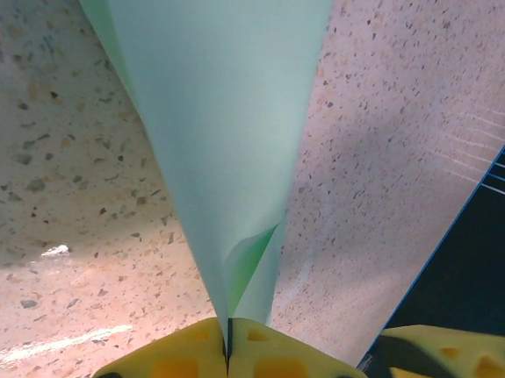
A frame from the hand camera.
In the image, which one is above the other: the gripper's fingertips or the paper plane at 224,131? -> the paper plane at 224,131
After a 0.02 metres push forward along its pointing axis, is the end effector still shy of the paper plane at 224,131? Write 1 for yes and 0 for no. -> 1
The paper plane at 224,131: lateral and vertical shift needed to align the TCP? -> 0.002 metres left, then 0.046 metres up
